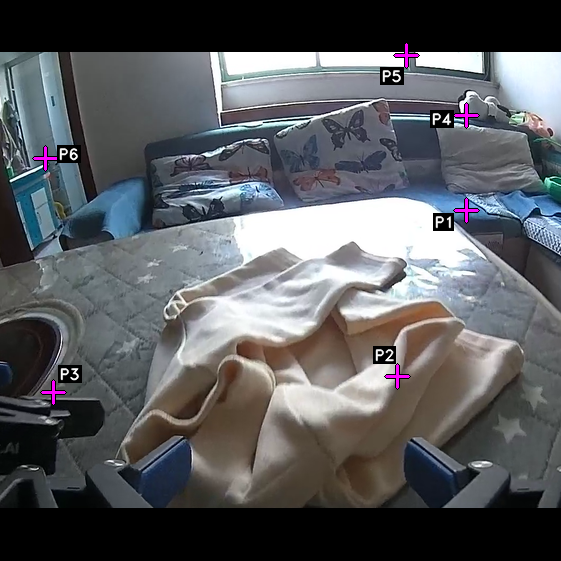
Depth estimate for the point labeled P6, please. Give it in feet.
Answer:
12.2 feet
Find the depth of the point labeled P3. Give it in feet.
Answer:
1.0 feet
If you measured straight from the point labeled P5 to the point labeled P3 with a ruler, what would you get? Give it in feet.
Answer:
10.1 feet
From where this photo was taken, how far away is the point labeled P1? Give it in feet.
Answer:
5.2 feet
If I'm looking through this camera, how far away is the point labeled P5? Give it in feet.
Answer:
8.3 feet
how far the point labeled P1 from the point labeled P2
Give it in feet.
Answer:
5.3 feet
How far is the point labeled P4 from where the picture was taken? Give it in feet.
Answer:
6.6 feet
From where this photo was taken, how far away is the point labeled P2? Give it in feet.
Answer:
0.7 feet
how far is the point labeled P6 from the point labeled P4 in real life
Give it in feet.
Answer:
13.4 feet
